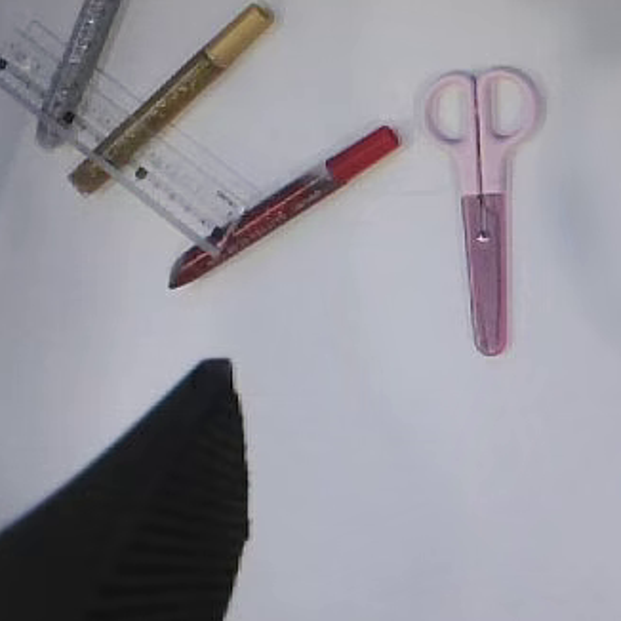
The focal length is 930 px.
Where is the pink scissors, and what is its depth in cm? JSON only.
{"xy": [480, 145], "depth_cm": 40.9}
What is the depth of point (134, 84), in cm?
47.0
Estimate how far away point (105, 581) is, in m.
0.07
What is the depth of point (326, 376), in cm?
43.0
